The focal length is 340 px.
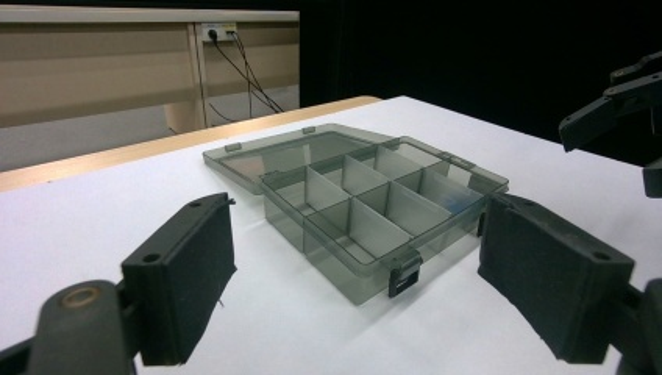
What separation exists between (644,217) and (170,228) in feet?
1.507

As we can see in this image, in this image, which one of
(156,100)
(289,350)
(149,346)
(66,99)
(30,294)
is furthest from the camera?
(156,100)

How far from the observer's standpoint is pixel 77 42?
1.116 m

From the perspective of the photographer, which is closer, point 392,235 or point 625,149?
point 392,235

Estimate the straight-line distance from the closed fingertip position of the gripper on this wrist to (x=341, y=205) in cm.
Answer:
15.8

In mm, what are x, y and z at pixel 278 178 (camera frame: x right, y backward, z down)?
(-47, -305, -8)

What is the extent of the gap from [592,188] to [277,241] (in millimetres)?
381

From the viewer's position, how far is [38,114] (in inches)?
45.19

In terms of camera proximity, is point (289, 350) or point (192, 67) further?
point (192, 67)

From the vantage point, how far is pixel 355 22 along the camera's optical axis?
1.196 meters

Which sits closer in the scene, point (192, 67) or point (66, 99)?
point (66, 99)

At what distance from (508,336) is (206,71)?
1454mm

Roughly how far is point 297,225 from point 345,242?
0.154 ft

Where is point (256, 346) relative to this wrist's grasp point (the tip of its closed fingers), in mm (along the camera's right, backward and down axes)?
(-55, -91, 89)

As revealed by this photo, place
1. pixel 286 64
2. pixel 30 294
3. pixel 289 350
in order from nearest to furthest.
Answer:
pixel 289 350
pixel 30 294
pixel 286 64

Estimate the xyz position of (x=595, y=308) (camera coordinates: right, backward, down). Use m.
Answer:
(0.052, -0.066, 0.024)

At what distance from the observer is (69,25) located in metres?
1.085

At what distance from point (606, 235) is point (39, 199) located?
543 millimetres

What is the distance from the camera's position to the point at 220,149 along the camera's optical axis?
0.412 m

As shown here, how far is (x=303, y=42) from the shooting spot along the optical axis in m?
1.300

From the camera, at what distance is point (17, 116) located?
1.119 m

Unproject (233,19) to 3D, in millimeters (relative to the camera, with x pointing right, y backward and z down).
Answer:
(-390, -1345, -671)

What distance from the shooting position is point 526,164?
17.75 inches

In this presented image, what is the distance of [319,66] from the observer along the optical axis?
1.289 metres

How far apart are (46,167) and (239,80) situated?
3.816ft

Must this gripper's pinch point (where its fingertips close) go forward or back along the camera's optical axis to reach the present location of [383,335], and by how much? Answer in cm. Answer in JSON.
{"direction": "forward", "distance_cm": 10.2}

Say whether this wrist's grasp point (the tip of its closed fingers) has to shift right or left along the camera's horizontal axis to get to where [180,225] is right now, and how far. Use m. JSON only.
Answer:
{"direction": "left", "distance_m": 0.044}
